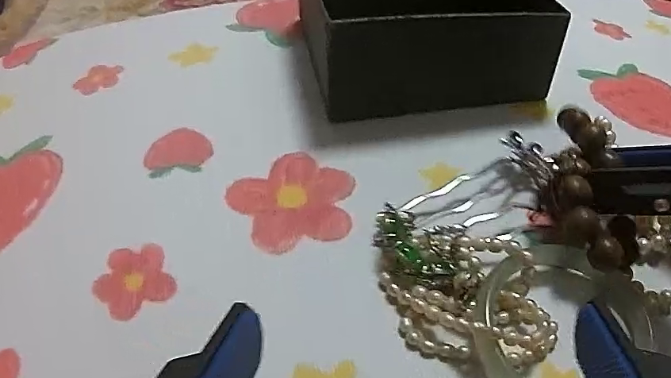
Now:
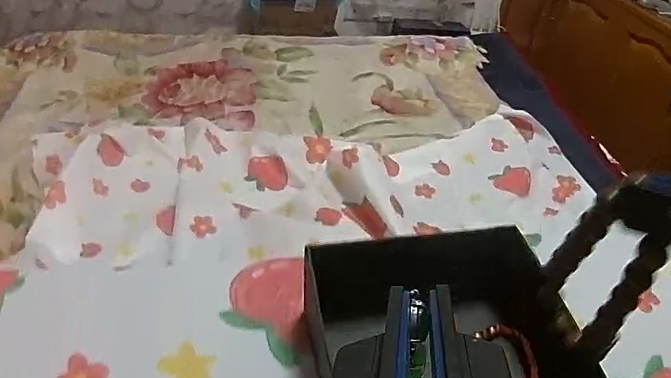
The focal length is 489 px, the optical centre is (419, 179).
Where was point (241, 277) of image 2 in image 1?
[248, 8]
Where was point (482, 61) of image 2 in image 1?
out of view
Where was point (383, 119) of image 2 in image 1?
hidden
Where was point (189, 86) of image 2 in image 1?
out of view
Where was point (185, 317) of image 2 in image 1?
[197, 32]
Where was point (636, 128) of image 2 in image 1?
hidden
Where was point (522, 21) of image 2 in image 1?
out of view
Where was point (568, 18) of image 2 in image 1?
out of view
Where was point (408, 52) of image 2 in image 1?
out of view
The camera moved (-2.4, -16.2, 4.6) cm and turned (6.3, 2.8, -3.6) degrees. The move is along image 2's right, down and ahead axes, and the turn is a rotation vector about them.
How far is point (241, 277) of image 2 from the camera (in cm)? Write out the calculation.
Match in image 1: (248, 8)
Lens distortion: too large to triangulate
Estimated depth ≈ 29.5 cm
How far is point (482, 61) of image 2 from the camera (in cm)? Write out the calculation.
Match in image 1: out of view, so can't triangulate
Estimated depth ≈ 137.1 cm
